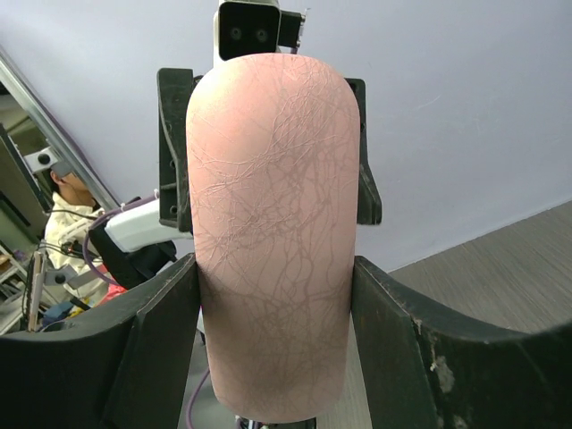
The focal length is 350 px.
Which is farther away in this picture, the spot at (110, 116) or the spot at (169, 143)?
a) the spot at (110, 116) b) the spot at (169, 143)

a

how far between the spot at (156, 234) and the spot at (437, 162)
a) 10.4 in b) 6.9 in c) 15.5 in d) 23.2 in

d

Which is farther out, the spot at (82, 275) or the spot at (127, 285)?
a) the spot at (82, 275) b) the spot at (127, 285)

a

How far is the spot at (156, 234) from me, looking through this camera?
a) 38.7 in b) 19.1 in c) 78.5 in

b

